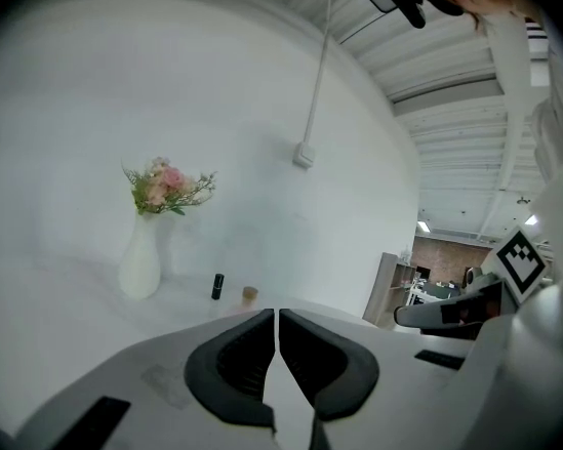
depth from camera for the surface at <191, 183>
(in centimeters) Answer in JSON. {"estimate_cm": 28.3}
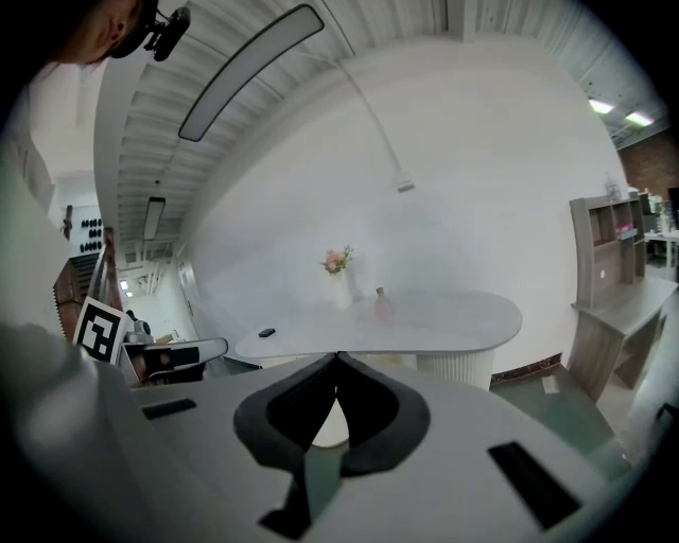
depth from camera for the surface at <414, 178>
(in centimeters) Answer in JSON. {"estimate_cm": 71.9}
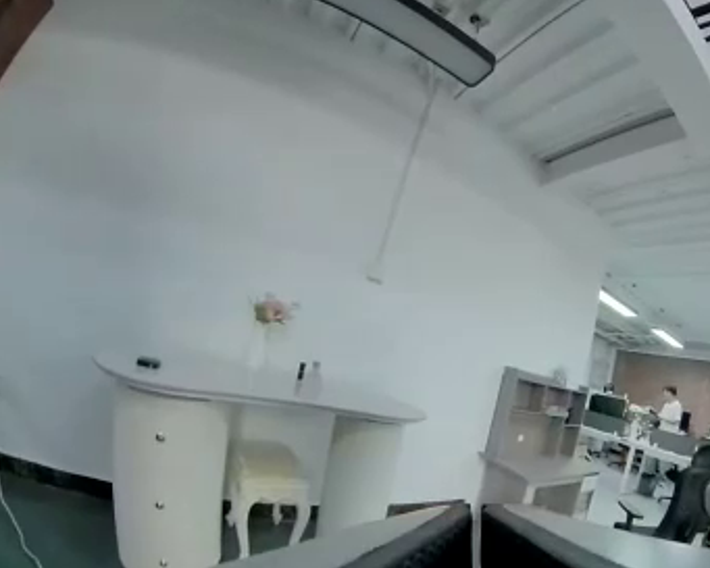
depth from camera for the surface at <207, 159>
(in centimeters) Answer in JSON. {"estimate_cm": 146.0}
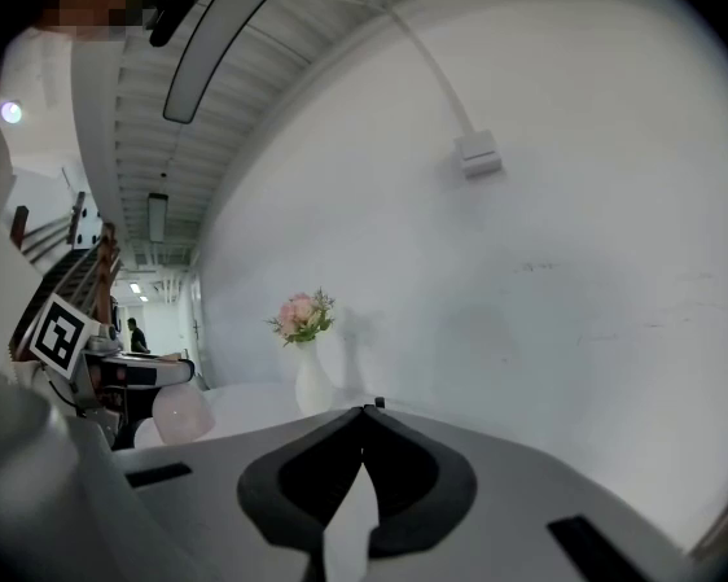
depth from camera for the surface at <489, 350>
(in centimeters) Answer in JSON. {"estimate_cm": 35.5}
